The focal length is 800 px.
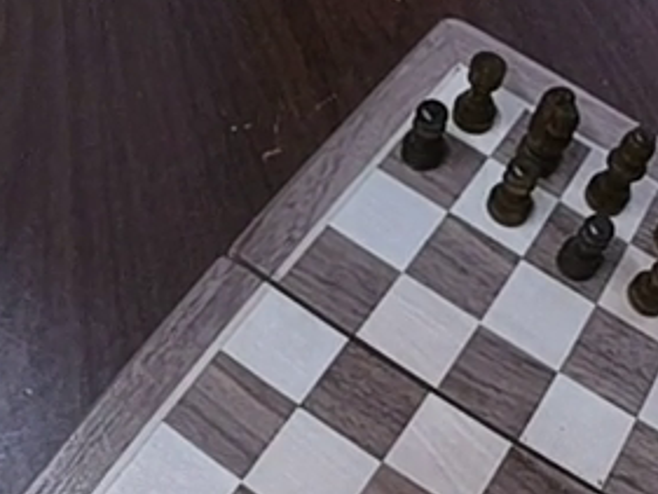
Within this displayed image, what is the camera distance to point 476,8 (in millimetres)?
362

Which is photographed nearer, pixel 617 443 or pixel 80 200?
pixel 617 443

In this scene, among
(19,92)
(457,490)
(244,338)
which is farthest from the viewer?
(19,92)

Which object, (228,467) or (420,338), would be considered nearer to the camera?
(228,467)

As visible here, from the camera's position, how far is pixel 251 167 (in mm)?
313

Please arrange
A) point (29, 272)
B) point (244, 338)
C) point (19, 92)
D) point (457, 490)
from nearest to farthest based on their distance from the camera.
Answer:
point (457, 490), point (244, 338), point (29, 272), point (19, 92)

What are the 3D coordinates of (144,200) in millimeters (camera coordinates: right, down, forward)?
(-72, -17, 303)

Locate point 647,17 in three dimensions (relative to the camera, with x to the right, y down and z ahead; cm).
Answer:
(15.9, -11.6, 36.7)

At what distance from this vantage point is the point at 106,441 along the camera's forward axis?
234 mm

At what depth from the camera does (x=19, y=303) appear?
281 mm

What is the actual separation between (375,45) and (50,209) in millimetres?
157

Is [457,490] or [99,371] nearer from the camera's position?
[457,490]

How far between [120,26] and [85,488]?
20.8 centimetres

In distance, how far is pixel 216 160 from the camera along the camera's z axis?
1.028ft

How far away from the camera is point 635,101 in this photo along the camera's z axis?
0.34 meters

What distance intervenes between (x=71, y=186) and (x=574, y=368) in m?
0.20

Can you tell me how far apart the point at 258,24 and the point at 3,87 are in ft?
0.39

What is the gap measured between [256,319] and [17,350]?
9.2 cm

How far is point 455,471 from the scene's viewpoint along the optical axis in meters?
0.23

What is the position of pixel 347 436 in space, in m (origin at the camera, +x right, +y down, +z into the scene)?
(0.005, 0.058, 0.239)

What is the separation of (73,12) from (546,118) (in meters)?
0.22

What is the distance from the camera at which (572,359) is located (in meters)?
0.25

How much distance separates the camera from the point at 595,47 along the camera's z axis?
13.93 inches
